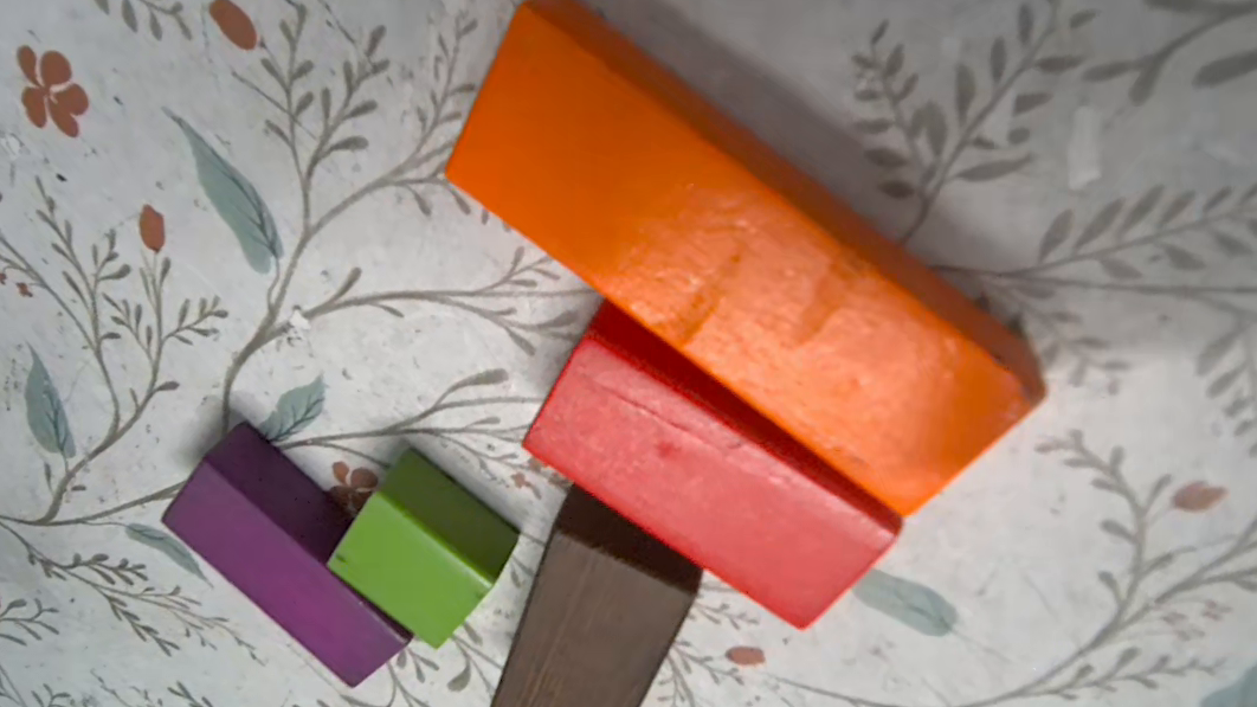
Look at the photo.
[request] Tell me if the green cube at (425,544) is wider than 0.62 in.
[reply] yes
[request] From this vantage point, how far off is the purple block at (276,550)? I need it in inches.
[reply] The purple block at (276,550) has a depth from the camera of 7.0 in.
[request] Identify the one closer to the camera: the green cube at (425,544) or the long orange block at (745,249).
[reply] Comparing the green cube at (425,544) and the long orange block at (745,249), the smaller distance from the camera belongs to the long orange block.
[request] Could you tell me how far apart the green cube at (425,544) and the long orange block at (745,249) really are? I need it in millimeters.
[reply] The distance of the green cube at (425,544) from the long orange block at (745,249) is about 90 mm.
